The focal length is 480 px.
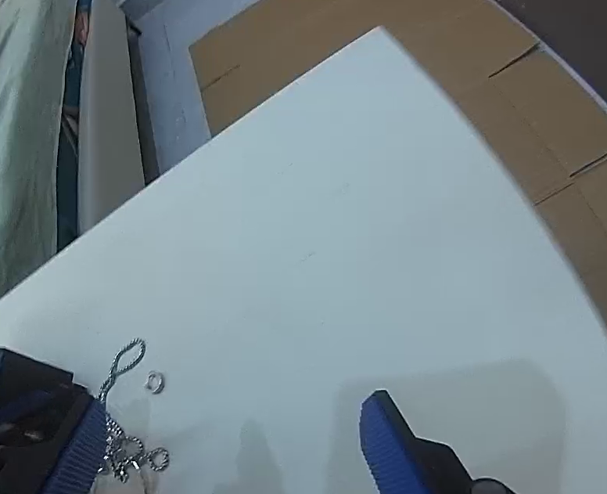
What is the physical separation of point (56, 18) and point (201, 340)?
3.405 ft

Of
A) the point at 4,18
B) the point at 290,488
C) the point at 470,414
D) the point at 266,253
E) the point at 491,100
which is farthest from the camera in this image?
the point at 4,18

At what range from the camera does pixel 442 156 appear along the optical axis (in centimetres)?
23.5

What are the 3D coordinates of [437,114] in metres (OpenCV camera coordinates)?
(0.073, -0.071, 0.246)

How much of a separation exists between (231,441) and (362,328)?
0.09 meters

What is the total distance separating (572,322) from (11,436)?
0.752 ft

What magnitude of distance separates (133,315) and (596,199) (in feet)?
2.10

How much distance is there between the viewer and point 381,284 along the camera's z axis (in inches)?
8.80

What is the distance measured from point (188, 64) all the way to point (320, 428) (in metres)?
1.26

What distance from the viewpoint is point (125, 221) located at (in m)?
0.34

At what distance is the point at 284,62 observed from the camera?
3.501 feet

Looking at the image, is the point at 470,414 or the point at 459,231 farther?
the point at 459,231

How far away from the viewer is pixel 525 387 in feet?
0.56

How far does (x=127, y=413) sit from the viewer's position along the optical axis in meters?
0.26

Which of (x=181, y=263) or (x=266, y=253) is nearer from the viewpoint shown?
(x=266, y=253)

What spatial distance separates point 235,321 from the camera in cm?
25.4

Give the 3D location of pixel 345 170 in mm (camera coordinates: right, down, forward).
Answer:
(23, -42, 262)

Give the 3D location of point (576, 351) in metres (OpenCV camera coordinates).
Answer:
(0.110, 0.039, 0.166)

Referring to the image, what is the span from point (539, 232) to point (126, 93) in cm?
111.6

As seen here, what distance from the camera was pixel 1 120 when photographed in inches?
25.06

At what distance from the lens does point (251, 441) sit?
0.22 meters

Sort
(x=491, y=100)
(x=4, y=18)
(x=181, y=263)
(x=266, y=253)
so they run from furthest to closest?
(x=4, y=18) → (x=491, y=100) → (x=181, y=263) → (x=266, y=253)

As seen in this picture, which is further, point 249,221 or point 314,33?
point 314,33
